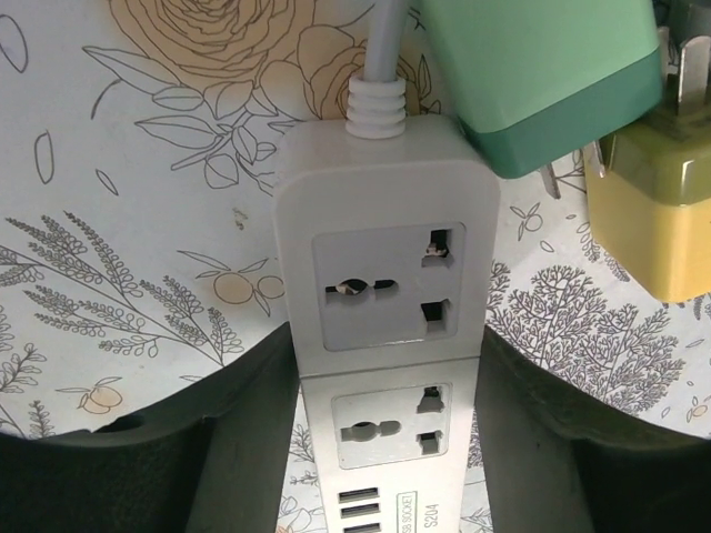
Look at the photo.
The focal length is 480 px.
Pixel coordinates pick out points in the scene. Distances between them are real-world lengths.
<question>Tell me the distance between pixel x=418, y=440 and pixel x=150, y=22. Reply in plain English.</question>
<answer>The distance separating pixel x=418, y=440 and pixel x=150, y=22 is roughly 127 mm.</answer>
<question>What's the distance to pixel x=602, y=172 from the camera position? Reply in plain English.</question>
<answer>The z-distance from the camera to pixel x=602, y=172 is 120 mm.</answer>
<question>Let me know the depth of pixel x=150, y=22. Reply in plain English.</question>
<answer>In camera coordinates, pixel x=150, y=22 has a depth of 105 mm.</answer>
